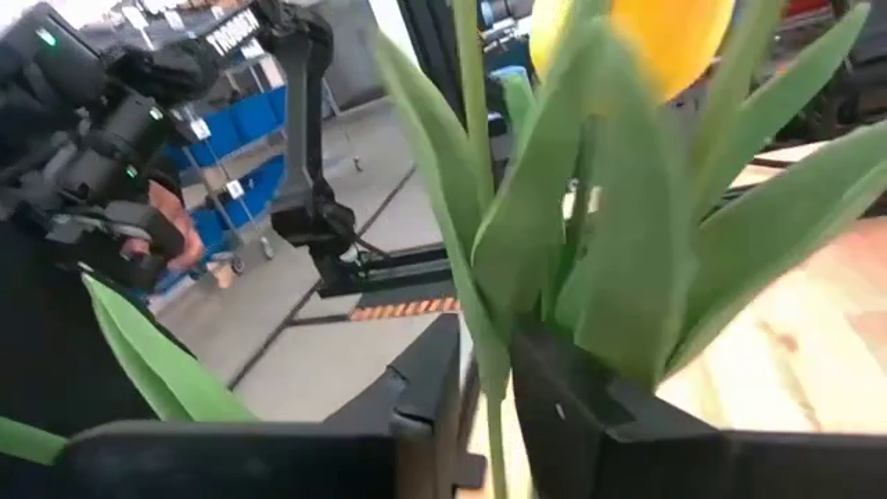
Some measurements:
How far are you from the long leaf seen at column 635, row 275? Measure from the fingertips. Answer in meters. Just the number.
0.041

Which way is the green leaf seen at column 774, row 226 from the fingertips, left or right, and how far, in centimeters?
right: 4.3

